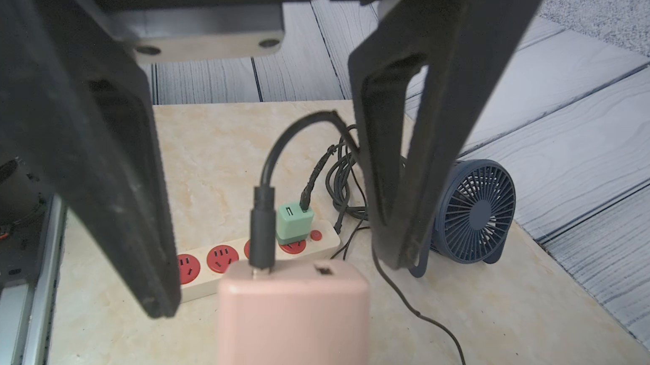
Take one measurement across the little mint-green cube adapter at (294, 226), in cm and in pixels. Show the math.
Real size ≈ 4.8 cm
Endpoints: (294, 242), (295, 203)
Size in pixels = √((295 − 294)² + (242 − 203)²) = 39 px
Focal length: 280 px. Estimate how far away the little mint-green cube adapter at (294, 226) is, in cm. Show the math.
Distance = focal length × real size / size in pixels = 280 × 4.8 / 39 = 34.5 cm
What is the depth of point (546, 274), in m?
0.432
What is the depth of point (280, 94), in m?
0.659
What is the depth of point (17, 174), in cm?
31.6
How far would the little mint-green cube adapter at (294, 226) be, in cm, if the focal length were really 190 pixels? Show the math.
Distance = focal length × real size / size in pixels = 190 × 4.8 / 39 = 23.4 cm
